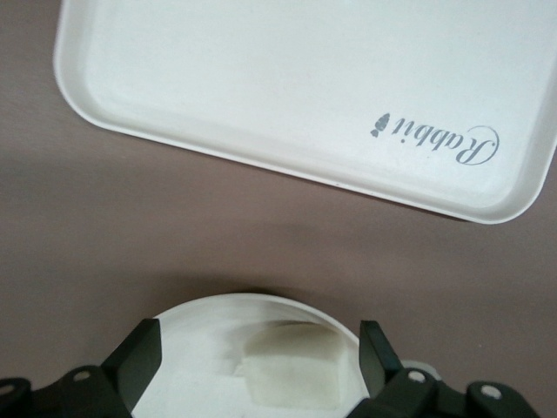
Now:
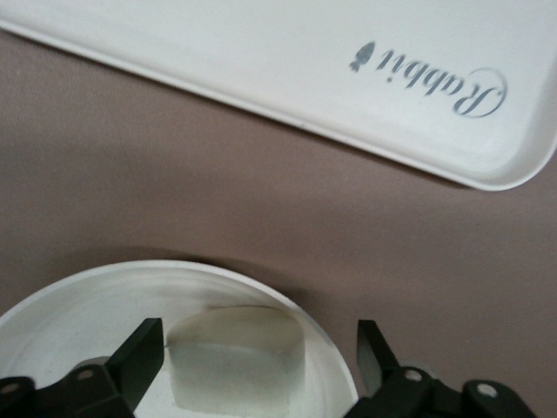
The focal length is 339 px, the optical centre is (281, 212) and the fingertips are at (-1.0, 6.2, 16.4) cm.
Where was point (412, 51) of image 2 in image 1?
[419, 118]
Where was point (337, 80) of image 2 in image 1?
[361, 145]
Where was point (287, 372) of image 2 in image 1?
[336, 374]
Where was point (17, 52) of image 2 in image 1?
[123, 145]
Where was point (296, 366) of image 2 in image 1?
[342, 369]
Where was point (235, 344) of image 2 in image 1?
[296, 355]
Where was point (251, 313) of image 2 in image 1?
[304, 330]
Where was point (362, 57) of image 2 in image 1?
[380, 125]
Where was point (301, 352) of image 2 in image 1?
[344, 358]
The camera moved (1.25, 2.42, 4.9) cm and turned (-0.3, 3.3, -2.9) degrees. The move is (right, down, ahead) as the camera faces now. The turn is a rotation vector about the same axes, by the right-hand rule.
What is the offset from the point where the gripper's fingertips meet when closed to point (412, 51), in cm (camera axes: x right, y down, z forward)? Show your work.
In image 1: (419, 118)
Lens distortion: small
Without the rotation = (419, 118) rotated by (0.3, -3.3, 2.9) degrees = (401, 125)
Parallax in y = 125 − 51 = 74 px
Pixels from centre = 125 − 212 = -87 px
Depth = (focal length × move down − pixels from centre × move ahead) ÷ parallax = (339 × 2.42 − (-87) × 4.9) ÷ 74 = (820.38 − (-426.3)) ÷ 74 = 1246.68 ÷ 74 = 16.8 cm
Right of the camera = (x − centre x) × depth ÷ focal length = (412 − 281) × 16.8 ÷ 339 = 6.5 cm
Down from the camera = (y − centre y) × depth ÷ focal length = (51 − 212) × 16.8 ÷ 339 = -8.0 cm
From the fingertips = (right, down, depth) − fingertips = (6.5, -8.0, 16.8) − (-1.0, 6.2, 16.4) = (7.5, -14.2, 0.4) cm
Between the fingers? no
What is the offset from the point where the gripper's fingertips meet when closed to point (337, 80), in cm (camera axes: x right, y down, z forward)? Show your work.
In image 1: (361, 145)
Lens distortion: small
Without the rotation = (361, 145) rotated by (0.3, -3.3, 2.9) degrees = (344, 148)
Parallax in y = 148 − 80 = 68 px
Pixels from centre = 148 − 212 = -64 px
Depth = (focal length × move down − pixels from centre × move ahead) ÷ parallax = (339 × 2.42 − (-64) × 4.9) ÷ 68 = (820.38 − (-313.6)) ÷ 68 = 1133.98 ÷ 68 = 16.7 cm
Right of the camera = (x − centre x) × depth ÷ focal length = (337 − 281) × 16.7 ÷ 339 = 2.8 cm
Down from the camera = (y − centre y) × depth ÷ focal length = (80 − 212) × 16.7 ÷ 339 = -6.5 cm
From the fingertips = (right, down, depth) − fingertips = (2.8, -6.5, 16.7) − (-1.0, 6.2, 16.4) = (3.8, -12.7, 0.3) cm
Between the fingers? no
